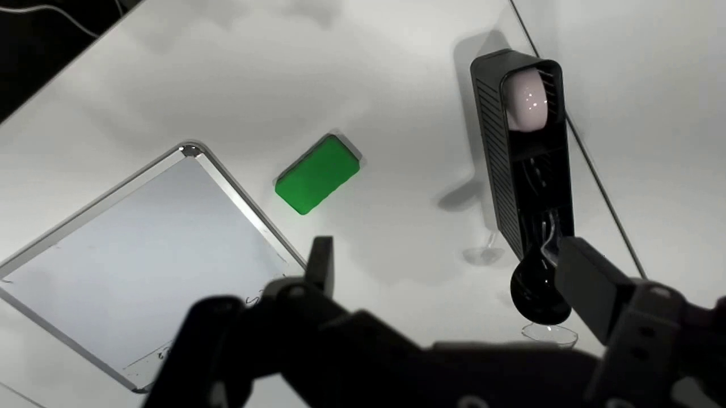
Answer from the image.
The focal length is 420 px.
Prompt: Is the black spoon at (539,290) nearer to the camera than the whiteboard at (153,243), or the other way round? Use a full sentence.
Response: Weighing the whiteboard at (153,243) against the black spoon at (539,290) for camera distance, the nearer is the black spoon.

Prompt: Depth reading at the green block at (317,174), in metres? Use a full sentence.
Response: In camera coordinates, the green block at (317,174) has a depth of 0.527 metres.

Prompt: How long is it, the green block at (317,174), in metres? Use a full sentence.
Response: The longest visible dimension of the green block at (317,174) is 0.114 metres.

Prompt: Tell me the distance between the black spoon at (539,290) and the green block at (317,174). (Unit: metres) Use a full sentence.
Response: The segment joining the black spoon at (539,290) and the green block at (317,174) has a length of 0.288 metres.

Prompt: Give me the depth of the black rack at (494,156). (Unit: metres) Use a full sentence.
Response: In this image, the depth of the black rack at (494,156) is roughly 0.502 metres.

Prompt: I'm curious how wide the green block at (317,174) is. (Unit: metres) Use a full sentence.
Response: The width across the green block at (317,174) works out to 0.062 metres.

